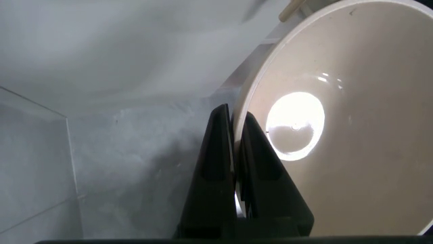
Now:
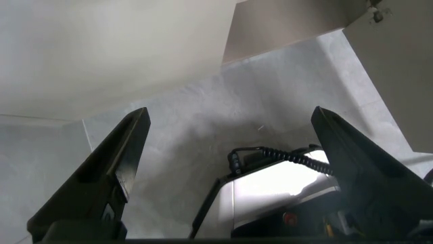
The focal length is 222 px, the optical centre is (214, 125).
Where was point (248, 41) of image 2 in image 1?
[238, 74]
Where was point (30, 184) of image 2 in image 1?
[25, 171]
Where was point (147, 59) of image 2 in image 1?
[173, 72]
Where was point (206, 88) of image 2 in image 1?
[194, 107]
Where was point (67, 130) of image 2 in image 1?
[55, 126]
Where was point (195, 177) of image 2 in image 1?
[173, 188]
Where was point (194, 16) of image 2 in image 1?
[227, 48]
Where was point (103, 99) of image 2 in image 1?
[110, 100]
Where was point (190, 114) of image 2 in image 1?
[176, 128]
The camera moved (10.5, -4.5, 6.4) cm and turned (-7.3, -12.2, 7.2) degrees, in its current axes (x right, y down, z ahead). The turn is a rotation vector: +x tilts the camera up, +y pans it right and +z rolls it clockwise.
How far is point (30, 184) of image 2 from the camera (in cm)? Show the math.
Same point in image 1: (25, 171)
Lens distortion: small
Without the rotation = (25, 171) rotated by (7.3, 12.2, -7.2) degrees = (102, 155)
Shift in x = 102 − 30 = 72 px
Pixels from centre = 102 − 214 = -112 px
Depth = (focal length × move right − pixels from centre × move ahead) ÷ shift = (222 × 10.5 − (-112) × 6.4) ÷ 72 = (2331 − (-716.8)) ÷ 72 = 3047.8 ÷ 72 = 42.3 cm
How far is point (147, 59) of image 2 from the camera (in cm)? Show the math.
Same point in image 1: (173, 72)
Lens distortion: small
Without the rotation = (173, 72) rotated by (7.3, 12.2, -7.2) degrees = (212, 45)
Shift in x = 212 − 147 = 65 px
Pixels from centre = 212 − 214 = -2 px
Depth = (focal length × move right − pixels from centre × move ahead) ÷ shift = (222 × 10.5 − (-2) × 6.4) ÷ 65 = (2331 − (-12.8)) ÷ 65 = 2343.8 ÷ 65 = 36.1 cm
